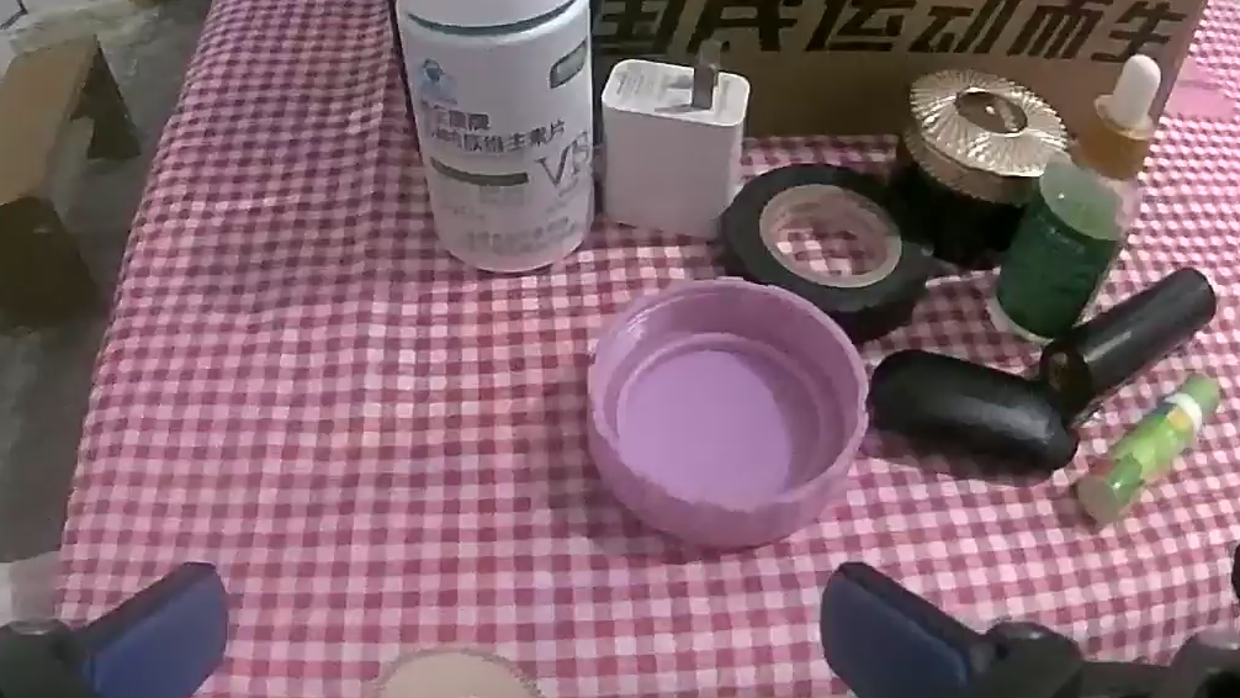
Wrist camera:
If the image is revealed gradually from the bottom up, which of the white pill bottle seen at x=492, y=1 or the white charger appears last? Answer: the white pill bottle
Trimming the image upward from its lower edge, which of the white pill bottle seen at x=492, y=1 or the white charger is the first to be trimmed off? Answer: the white charger
